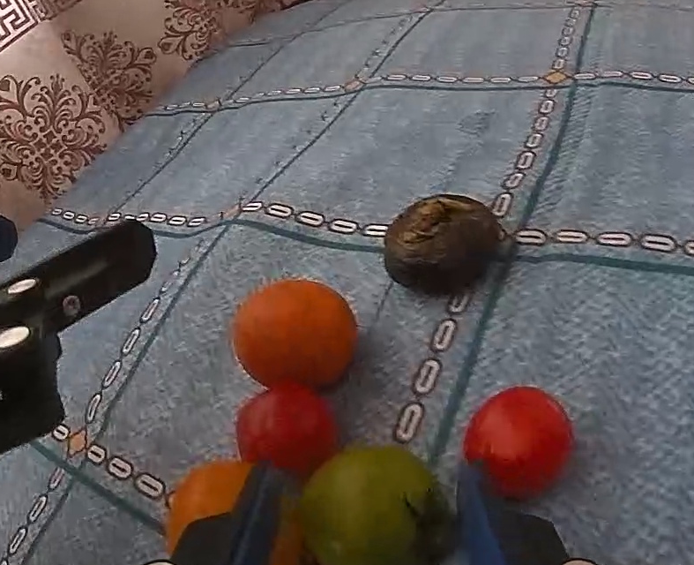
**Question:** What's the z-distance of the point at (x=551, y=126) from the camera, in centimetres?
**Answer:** 23.4

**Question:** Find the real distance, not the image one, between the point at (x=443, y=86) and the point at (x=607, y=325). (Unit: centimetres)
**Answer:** 18.9

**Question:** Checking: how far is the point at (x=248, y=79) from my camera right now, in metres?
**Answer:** 0.415

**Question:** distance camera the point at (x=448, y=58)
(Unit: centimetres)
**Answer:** 31.6

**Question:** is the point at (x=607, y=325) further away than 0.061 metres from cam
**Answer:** Yes

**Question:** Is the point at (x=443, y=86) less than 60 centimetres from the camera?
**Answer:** Yes

